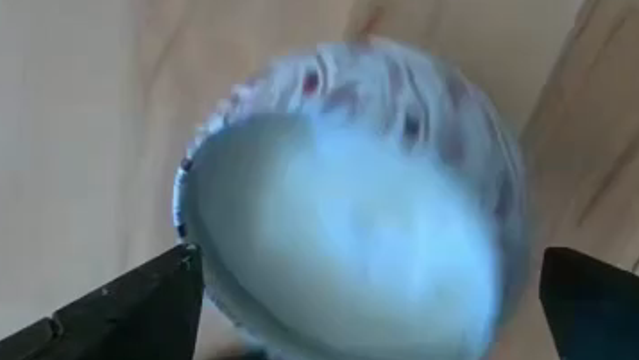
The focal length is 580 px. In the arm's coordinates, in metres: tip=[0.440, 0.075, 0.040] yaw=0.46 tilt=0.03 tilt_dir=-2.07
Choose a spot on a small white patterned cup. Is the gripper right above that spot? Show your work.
Small white patterned cup: pixel (353, 214)
Where the gripper would land: (373, 283)
Gap right in the image ≈ -0.004 m
Gap up in the image ≈ 0.014 m
Image right, in the arm's axes = (cos(yaw), sin(yaw)) = (cos(0.46), sin(0.46)) = (0.896, 0.444)
Image up, in the arm's axes = (-sin(yaw), cos(yaw)) = (-0.444, 0.896)
Move = gap right * image right + gap up * image up = -0.004 * (0.896, 0.444) + 0.014 * (-0.444, 0.896) = (-0.010, 0.011) m
New position = tip + move = (0.440, 0.075) + (-0.010, 0.011) = (0.430, 0.086) m
Distance to move = sqrt((-0.010)^2 + 0.011^2) = 0.015 m
Lined up (within 0.02 m)? 0.015 < 0.02, so yes
